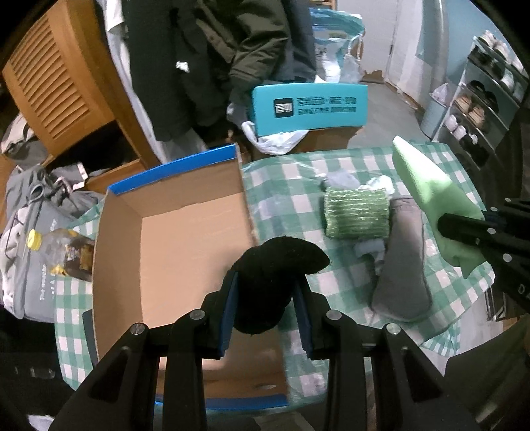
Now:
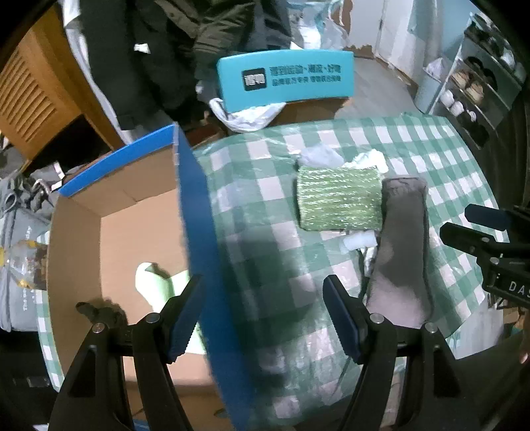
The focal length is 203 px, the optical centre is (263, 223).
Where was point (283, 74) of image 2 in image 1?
[307, 105]
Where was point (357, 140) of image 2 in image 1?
[370, 166]
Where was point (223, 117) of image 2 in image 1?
[254, 139]
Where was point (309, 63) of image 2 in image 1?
[330, 96]
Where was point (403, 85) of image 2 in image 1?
[410, 109]
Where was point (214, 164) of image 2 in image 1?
[255, 181]
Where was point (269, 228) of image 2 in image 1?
[302, 235]
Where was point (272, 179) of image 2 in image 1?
[303, 196]
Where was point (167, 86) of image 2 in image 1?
[204, 105]
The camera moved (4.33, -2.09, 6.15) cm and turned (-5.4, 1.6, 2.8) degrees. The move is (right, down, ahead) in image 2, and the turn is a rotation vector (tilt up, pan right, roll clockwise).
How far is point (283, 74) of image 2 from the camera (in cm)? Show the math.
In image 1: (307, 105)
Lens distortion: too large to triangulate
Depth ~ 36.6 cm
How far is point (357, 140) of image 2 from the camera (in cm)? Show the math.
In image 1: (370, 166)
Lens distortion: too large to triangulate
Depth ~ 30.3 cm
